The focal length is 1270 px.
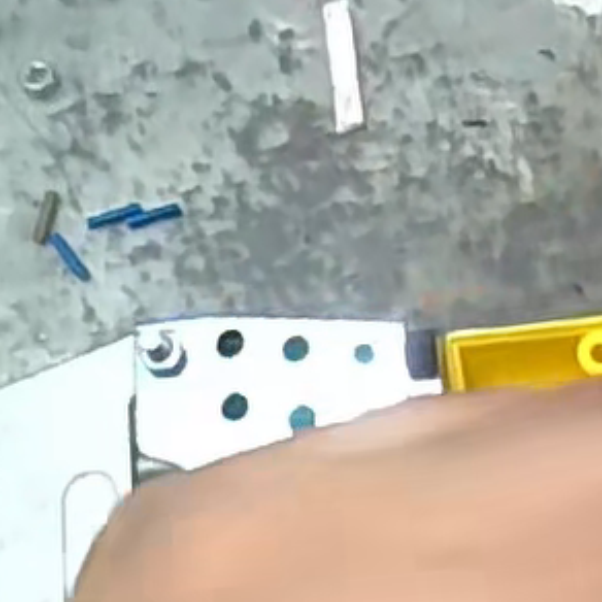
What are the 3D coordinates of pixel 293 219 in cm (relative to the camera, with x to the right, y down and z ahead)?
(-0.1, -1.5, 23.7)

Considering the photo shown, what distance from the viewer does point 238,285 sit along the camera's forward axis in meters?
0.234

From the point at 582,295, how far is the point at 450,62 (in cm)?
5.3

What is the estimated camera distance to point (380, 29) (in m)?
0.249

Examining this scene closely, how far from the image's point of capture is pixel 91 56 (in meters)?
0.251

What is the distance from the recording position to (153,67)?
24.9 centimetres

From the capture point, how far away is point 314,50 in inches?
9.79

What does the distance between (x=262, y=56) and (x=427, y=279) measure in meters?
0.056

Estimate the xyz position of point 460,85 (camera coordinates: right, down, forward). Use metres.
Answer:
(0.031, -0.042, 0.244)

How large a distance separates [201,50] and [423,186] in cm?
5.3

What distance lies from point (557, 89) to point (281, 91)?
54 mm

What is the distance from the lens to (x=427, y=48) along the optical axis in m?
0.247

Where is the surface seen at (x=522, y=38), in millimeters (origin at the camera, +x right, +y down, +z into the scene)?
(44, -52, 247)

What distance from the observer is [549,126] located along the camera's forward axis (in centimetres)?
24.0

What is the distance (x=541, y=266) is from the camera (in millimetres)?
231

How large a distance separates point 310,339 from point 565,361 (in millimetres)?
40

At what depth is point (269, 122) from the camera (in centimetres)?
24.4

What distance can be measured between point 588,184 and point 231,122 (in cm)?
6.9
